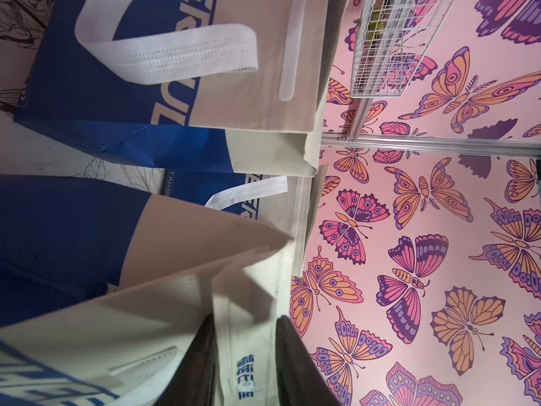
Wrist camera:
How much further along its pointing direction must the tool tip go to reach the level of the bag located at (123, 120)? Answer in centimeters. Leave out the unit.

12.0

lateral delta fingertips to the bag located at (123, 120)
Answer in centimeters.

left by 9.6

In the wrist cam, what up/down offset separates the end effector's pointing axis from the bag located at (123, 120)? Answer in centimeters.

up by 5.9

